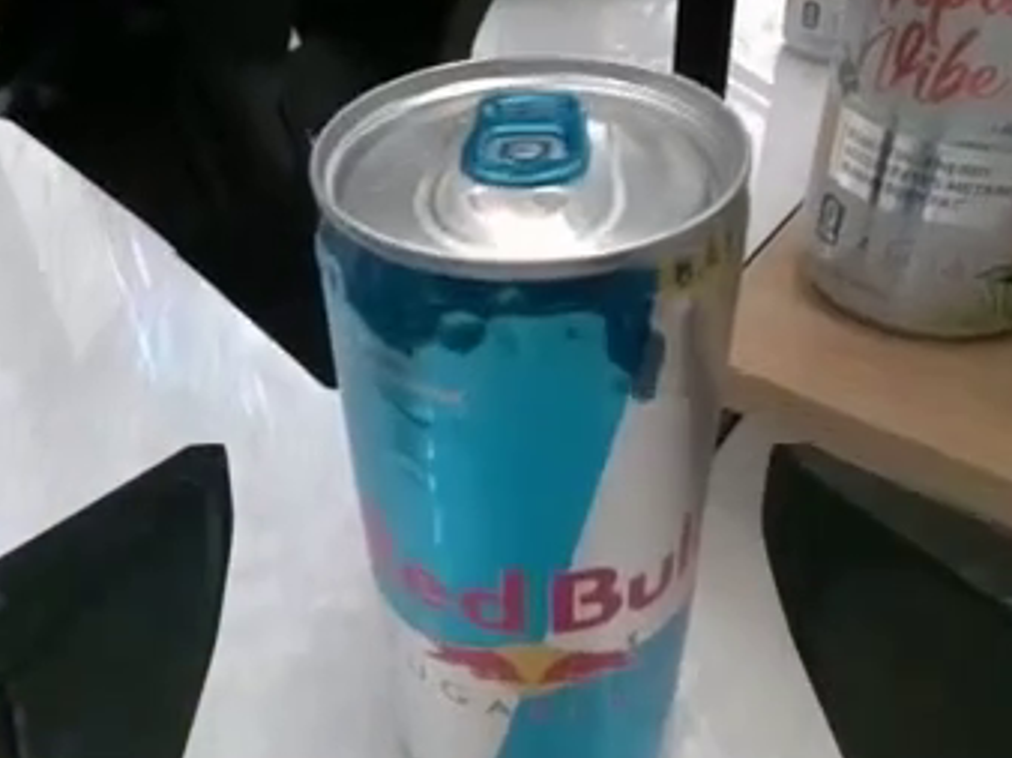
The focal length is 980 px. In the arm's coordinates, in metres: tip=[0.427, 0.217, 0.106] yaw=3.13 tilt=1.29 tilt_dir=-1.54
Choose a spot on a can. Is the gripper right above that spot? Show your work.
Can: pixel (531, 181)
Going straight down, the gripper lands at: (508, 519)
Offset right in the picture: about 0.007 m
Offset up in the picture: about 0.021 m
Picture right, in the arm's axes = (cos(yaw), sin(yaw)) = (cos(3.13), sin(3.13)) = (-1.000, 0.012)
Picture up, in the arm's axes = (-sin(yaw), cos(yaw)) = (-0.012, -1.000)
Move = offset right * picture right + offset up * picture up = 0.007 * (-1.000, 0.012) + 0.021 * (-0.012, -1.000) = (-0.007, -0.021) m
Target = tip + move = (0.427, 0.217) + (-0.007, -0.021) = (0.420, 0.196) m
Length of the move = sqrt((-0.007)^2 + (-0.021)^2) = 0.022 m
Lined up (within 0.02 m)? 0.022 >= 0.02, so no
